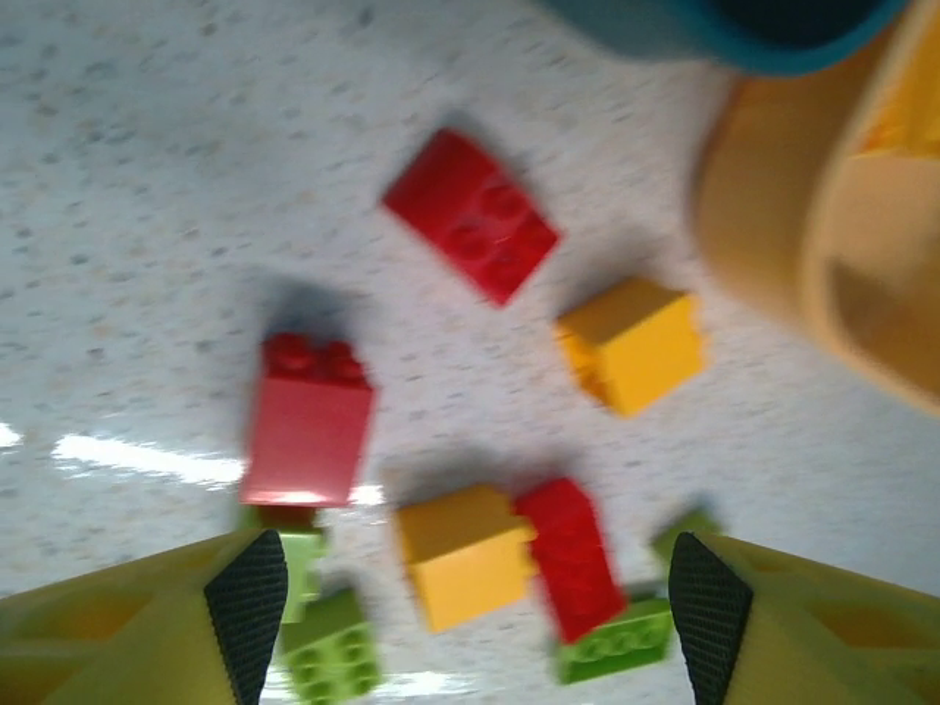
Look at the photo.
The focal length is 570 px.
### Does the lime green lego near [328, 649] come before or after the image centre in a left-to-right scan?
before

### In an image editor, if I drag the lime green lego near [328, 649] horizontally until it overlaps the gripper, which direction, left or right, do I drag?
right

